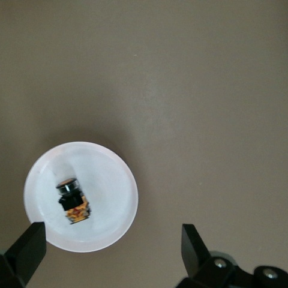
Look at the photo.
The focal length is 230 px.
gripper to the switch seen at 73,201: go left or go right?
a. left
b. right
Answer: a
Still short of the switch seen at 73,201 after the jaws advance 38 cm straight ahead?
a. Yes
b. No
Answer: b
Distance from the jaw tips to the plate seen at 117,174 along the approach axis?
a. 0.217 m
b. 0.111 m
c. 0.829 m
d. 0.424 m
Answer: a
